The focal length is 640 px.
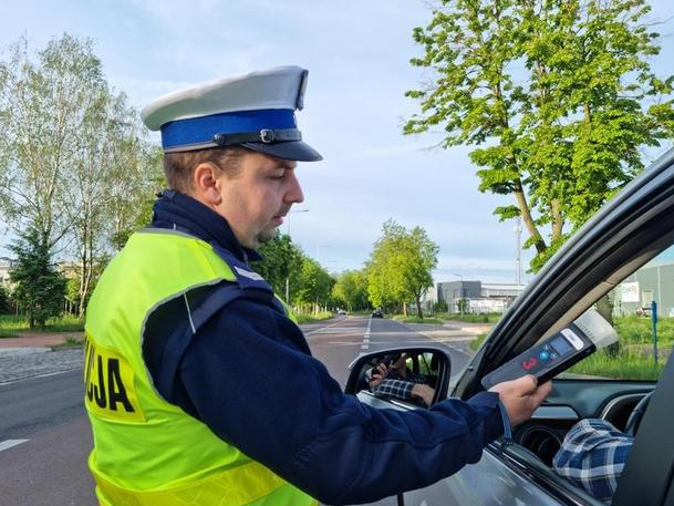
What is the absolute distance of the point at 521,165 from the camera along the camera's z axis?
1671cm

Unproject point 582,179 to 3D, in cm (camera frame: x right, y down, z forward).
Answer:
(552, -164, 1428)

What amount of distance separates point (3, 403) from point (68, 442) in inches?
150

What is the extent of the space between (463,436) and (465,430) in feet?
0.05

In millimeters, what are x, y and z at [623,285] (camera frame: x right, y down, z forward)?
(649, 73, 1435)

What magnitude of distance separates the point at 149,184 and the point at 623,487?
44600 mm

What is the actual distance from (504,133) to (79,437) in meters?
13.4

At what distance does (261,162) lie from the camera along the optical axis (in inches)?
52.7

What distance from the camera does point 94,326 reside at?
1285 millimetres

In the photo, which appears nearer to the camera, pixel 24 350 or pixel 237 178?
pixel 237 178

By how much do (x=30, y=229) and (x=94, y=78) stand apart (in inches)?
418

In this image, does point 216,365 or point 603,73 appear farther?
point 603,73

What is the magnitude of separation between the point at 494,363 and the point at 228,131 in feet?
3.22

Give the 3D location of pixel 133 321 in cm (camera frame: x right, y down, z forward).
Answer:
(-36, 12, 114)

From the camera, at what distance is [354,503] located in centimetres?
110

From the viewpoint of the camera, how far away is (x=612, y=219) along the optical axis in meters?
1.25

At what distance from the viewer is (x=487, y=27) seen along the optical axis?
1868 centimetres

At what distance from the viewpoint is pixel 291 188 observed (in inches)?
55.4

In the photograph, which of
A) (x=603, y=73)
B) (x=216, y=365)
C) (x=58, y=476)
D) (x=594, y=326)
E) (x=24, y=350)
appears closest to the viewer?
(x=216, y=365)

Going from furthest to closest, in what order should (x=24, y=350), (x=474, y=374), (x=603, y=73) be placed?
(x=24, y=350) > (x=603, y=73) > (x=474, y=374)

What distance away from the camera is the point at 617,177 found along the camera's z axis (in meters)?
14.4

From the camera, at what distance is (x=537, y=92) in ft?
56.9

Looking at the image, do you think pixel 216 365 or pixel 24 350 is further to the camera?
pixel 24 350
